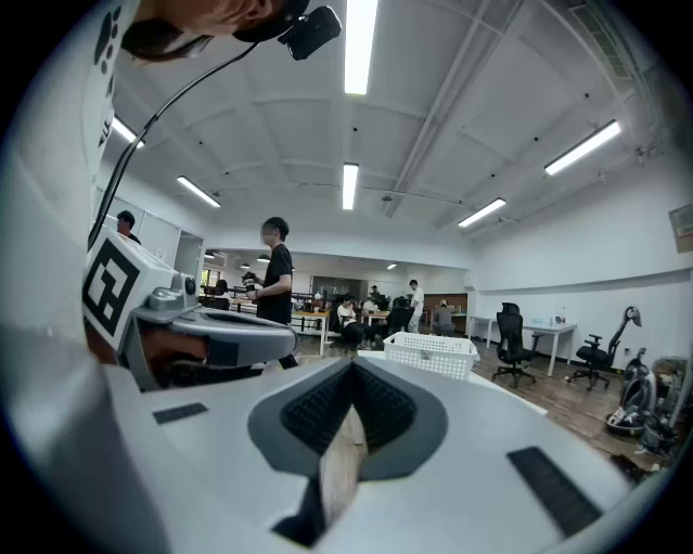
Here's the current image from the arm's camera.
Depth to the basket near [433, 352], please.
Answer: The basket near [433, 352] sits about 1.7 ft away.
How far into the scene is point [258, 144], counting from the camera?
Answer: It's about 8.4 ft away.
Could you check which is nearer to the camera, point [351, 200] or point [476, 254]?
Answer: That would be point [351, 200].
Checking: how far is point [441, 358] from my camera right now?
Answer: The depth is 1.7 ft.
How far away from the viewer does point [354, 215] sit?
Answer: The camera is 15.0 ft from point [354, 215].
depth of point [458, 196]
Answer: Somewhere near 10.6 ft.
